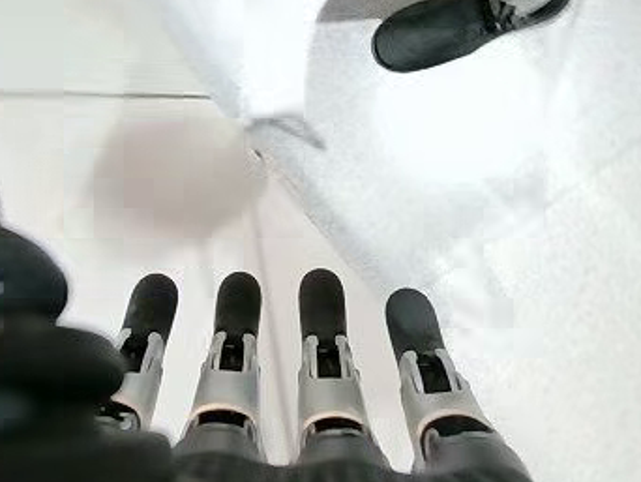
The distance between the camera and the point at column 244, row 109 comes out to 605 millimetres.
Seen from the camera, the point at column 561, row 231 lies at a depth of 622 millimetres.
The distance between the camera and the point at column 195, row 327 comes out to 263 millimetres.
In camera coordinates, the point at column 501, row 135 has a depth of 606 millimetres.
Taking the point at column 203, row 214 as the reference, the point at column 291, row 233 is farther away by 130 millimetres.
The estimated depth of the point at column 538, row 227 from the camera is 622 millimetres.
